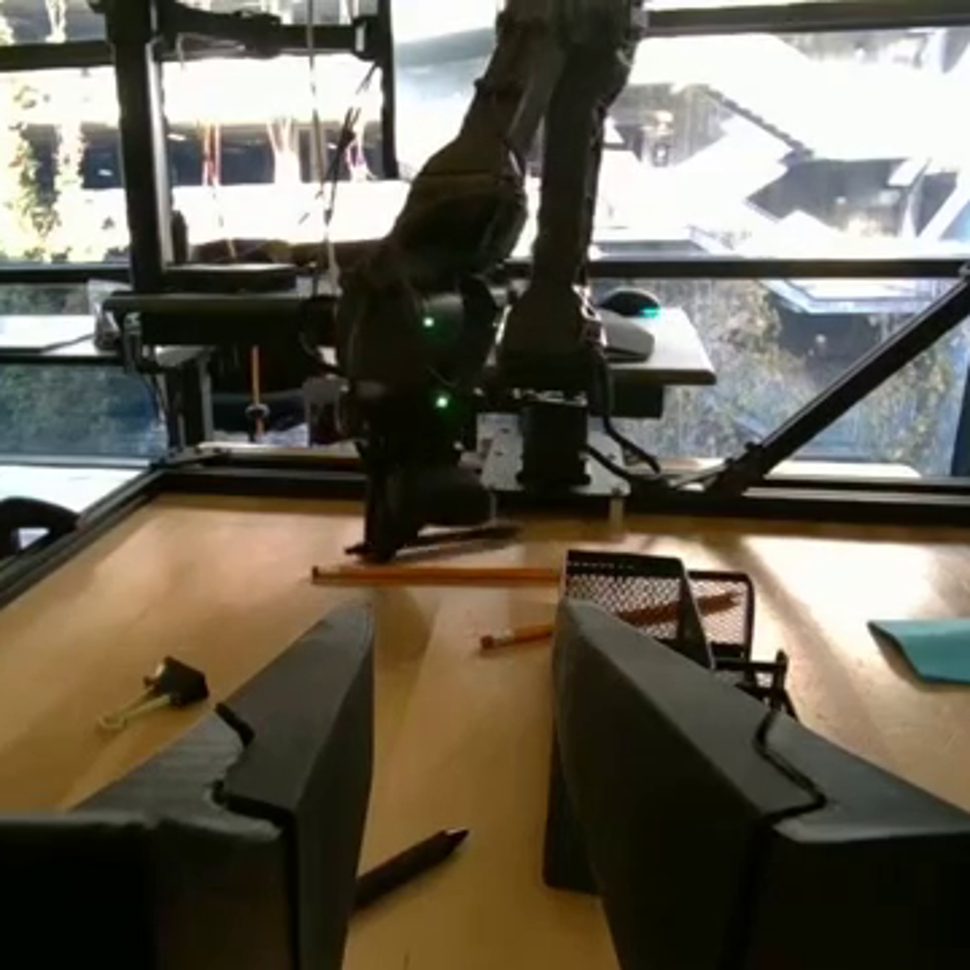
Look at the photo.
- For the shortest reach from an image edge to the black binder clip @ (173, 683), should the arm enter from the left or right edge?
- left
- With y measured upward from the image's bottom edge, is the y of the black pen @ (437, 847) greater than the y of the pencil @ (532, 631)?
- no
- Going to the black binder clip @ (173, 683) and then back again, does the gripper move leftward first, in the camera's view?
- yes
